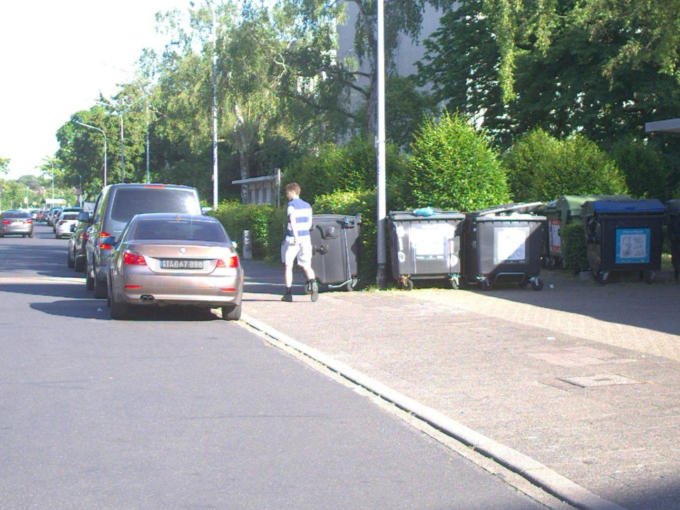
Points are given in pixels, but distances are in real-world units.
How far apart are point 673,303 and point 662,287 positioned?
395 cm

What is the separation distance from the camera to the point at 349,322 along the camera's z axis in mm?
21746

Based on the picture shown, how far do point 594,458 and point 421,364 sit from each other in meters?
6.01

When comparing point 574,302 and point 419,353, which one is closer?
point 419,353

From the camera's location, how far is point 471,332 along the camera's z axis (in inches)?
764

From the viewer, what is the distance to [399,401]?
1339 cm

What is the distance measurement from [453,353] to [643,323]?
445 cm

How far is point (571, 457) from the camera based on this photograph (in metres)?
10.5

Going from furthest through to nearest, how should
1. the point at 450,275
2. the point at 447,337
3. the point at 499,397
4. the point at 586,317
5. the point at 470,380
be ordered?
1. the point at 450,275
2. the point at 586,317
3. the point at 447,337
4. the point at 470,380
5. the point at 499,397

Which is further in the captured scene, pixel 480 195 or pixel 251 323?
pixel 480 195

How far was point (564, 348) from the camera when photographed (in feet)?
56.7

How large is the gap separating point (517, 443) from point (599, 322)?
970 cm

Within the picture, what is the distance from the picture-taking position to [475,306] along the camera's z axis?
23.6 metres

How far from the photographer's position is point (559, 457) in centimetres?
1049

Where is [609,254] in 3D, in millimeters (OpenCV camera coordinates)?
(4628, -7, 28130)

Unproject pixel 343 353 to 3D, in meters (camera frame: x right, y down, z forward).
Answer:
(0.04, 1.06, 17.68)

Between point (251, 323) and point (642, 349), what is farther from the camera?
point (251, 323)

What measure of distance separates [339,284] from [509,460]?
56.6 ft

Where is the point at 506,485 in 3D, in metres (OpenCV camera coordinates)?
(0.98, 1.35, 9.67)

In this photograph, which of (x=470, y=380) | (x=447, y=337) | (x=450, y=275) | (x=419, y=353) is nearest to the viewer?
(x=470, y=380)

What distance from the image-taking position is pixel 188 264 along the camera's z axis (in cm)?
2171

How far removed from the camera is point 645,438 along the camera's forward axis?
11.0 metres

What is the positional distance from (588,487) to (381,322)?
39.8ft
